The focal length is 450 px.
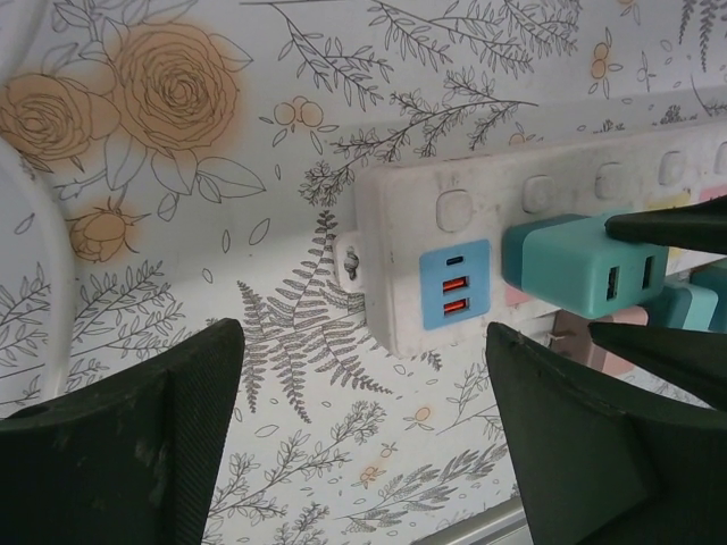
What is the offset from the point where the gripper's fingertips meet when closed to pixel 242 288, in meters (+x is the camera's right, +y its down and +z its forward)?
(-0.049, -0.012, 0.032)

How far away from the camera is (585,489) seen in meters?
0.080

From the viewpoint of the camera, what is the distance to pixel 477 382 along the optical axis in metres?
0.247

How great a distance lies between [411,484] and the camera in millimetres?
249

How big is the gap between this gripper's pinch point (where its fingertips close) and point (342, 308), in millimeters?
53

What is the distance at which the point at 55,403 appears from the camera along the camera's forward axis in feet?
0.258

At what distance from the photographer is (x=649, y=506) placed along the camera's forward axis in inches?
2.49

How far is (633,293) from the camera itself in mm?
158

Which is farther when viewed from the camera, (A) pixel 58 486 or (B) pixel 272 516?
(B) pixel 272 516

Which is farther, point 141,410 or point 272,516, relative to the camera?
point 272,516

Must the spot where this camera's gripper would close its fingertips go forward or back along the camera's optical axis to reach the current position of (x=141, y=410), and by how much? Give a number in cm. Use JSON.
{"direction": "back", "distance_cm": 6.6}

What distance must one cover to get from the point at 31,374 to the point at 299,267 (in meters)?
0.105

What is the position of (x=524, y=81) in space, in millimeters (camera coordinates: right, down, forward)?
(77, -89, 205)

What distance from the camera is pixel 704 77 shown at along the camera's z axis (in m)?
0.250

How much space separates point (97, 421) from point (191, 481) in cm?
4.5

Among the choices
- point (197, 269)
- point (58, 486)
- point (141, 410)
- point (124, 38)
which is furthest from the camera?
point (197, 269)

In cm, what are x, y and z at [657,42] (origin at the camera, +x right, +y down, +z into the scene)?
(15.5, -12.0, 23.0)

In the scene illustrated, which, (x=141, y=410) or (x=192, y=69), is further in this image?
(x=192, y=69)

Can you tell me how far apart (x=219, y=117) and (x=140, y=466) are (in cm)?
12.1

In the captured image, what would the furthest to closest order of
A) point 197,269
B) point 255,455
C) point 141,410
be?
point 255,455 → point 197,269 → point 141,410

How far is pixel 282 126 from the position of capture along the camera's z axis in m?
0.170

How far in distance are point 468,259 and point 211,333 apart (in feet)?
0.348

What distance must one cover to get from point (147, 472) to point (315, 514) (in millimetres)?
169

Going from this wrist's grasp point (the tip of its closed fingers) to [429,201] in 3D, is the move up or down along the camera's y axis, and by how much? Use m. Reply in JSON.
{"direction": "up", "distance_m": 0.046}

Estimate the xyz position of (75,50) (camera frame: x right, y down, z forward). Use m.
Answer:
(-0.090, -0.070, 0.139)

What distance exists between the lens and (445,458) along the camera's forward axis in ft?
0.834
